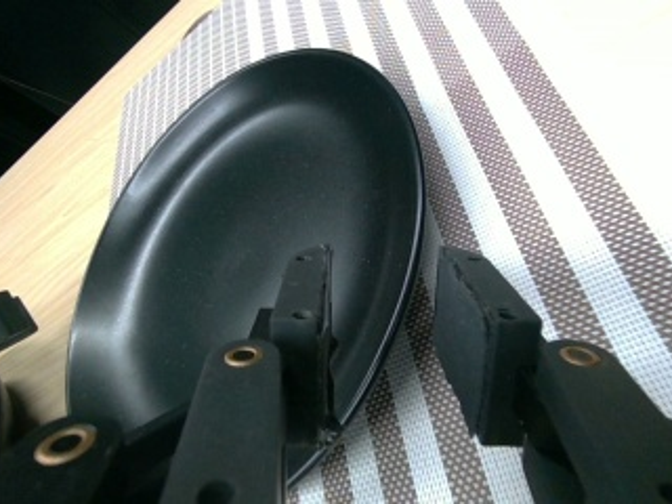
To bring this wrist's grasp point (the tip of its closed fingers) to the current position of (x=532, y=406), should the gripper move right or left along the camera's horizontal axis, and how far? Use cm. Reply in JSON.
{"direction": "right", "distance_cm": 2.0}

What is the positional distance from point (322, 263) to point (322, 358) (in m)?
0.022

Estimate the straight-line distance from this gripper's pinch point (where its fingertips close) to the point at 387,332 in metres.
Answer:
0.015

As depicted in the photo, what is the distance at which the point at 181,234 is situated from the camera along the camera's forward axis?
0.252 meters

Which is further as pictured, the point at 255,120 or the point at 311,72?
the point at 255,120

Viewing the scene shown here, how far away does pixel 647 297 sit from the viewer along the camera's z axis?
0.395ft

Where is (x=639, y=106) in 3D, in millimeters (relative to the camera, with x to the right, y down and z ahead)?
(95, -46, 140)

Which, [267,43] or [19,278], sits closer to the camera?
[267,43]

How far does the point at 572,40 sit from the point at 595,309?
0.325 feet

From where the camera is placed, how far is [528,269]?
0.142 metres

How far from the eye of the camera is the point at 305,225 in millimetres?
198

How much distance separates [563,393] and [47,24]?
6.044 ft

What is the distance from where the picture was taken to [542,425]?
2.71 inches

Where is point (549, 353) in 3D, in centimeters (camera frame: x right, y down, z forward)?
(3.3, 1.6, 6.9)

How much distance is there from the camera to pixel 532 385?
0.070 m

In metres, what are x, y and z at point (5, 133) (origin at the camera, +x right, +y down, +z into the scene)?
(-1.064, -0.382, 1.474)

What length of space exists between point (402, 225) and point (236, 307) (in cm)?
9.7

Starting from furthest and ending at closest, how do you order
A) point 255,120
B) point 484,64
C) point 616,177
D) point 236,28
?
point 236,28 → point 255,120 → point 484,64 → point 616,177

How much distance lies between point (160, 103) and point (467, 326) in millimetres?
344

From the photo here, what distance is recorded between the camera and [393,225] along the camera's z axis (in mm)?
158

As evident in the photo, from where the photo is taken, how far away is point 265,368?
0.067 m

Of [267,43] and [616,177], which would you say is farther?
[267,43]

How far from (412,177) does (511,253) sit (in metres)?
0.041

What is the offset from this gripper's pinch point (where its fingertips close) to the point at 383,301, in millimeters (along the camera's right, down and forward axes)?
(4, 9, 31)

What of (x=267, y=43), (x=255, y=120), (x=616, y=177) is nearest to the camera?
(x=616, y=177)

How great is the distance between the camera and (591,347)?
0.070 metres

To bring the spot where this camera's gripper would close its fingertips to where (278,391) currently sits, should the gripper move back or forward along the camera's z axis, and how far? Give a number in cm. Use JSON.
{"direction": "back", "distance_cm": 5.0}
